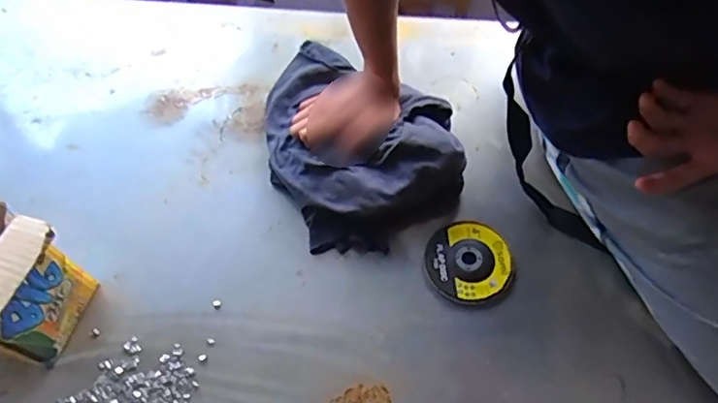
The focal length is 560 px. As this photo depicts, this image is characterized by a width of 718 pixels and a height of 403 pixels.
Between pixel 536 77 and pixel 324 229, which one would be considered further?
pixel 324 229

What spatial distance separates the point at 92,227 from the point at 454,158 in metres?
0.422

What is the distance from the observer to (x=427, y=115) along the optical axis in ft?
2.128

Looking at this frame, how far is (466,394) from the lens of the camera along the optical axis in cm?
53.7

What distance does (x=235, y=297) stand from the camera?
0.600 metres

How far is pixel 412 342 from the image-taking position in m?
0.564

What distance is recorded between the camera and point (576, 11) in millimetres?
480

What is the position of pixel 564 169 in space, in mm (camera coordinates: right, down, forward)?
(213, -34, 582)

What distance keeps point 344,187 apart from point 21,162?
16.37 inches

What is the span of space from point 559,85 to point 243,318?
15.33 inches

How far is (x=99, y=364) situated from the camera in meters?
0.570

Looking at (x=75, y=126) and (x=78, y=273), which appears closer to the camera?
(x=78, y=273)

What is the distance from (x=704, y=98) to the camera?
50.2 centimetres

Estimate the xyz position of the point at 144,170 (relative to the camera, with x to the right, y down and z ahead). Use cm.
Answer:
(-26.3, -3.7, 68.7)

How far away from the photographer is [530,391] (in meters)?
0.537

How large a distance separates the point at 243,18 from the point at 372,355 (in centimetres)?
49.5

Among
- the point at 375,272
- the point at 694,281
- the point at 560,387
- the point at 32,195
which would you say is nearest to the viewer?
the point at 694,281

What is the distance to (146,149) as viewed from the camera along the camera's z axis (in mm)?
702

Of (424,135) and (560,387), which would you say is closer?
(560,387)

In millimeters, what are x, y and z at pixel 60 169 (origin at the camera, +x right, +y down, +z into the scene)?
(-365, -40, 686)

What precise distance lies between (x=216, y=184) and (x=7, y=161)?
27.2 centimetres

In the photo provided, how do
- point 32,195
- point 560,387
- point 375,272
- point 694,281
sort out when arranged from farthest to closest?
1. point 32,195
2. point 375,272
3. point 560,387
4. point 694,281

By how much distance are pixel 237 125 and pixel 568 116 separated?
0.398 metres
